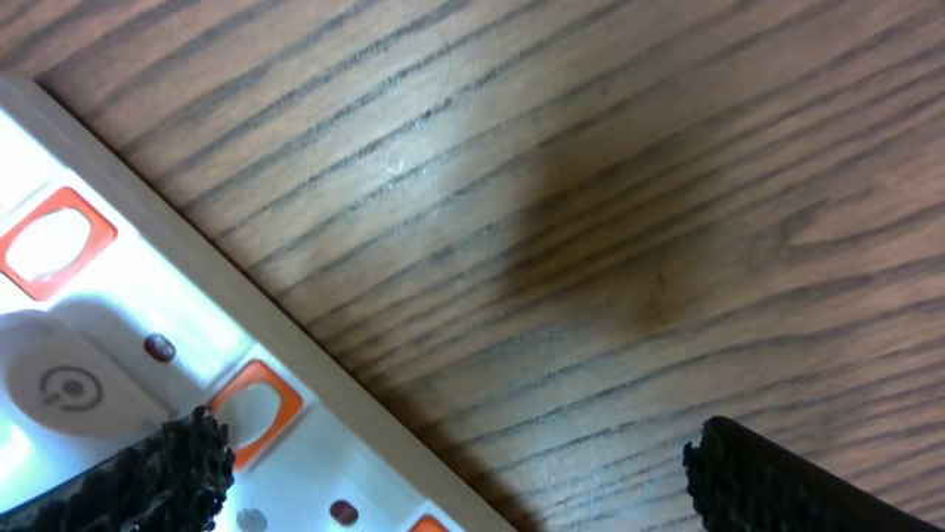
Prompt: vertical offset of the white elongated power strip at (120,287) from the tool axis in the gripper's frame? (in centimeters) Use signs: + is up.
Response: 2.5

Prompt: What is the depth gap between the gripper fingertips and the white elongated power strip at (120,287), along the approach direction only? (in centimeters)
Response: 1.7

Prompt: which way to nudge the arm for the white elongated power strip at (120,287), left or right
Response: left

